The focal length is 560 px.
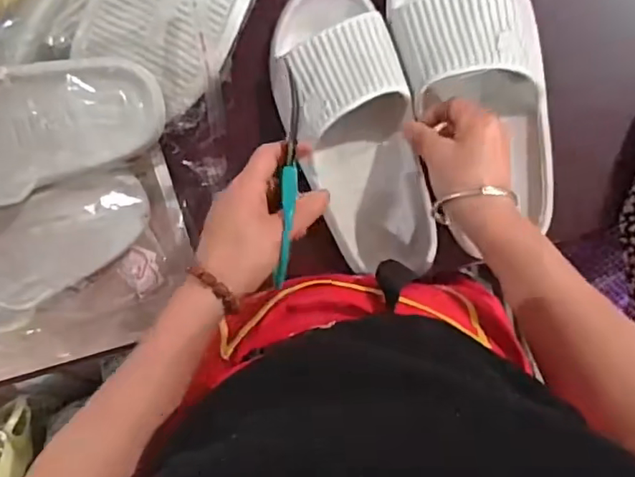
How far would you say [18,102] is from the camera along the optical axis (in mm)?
418

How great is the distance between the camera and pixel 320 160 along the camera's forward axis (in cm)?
50.1

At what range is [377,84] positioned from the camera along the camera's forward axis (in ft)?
1.532

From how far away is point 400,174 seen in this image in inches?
20.27

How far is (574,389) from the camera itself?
0.357 m

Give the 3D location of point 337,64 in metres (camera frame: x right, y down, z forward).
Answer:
(0.013, -0.139, 0.474)

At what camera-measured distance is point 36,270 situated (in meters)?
0.472

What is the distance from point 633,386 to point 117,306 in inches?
16.56

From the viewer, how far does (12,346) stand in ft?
1.648

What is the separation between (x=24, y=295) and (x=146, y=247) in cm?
12.0

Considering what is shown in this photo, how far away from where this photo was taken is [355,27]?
0.480 meters

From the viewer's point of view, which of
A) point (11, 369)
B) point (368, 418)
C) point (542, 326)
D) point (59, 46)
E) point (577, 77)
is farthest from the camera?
point (577, 77)

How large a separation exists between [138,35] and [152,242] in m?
0.182

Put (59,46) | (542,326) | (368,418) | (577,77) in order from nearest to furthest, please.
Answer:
(368,418) < (542,326) < (59,46) < (577,77)

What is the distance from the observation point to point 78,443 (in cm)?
30.2

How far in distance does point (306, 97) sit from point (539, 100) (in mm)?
188

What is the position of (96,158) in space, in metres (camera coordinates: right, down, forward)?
(-0.184, -0.065, 0.450)

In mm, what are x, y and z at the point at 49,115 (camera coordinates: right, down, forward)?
(-215, -97, 431)

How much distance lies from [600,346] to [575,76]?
514 millimetres

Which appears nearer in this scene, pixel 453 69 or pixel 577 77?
pixel 453 69

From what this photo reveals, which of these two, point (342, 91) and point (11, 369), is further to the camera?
point (11, 369)

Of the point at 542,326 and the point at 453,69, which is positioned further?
the point at 453,69

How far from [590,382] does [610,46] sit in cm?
53.0
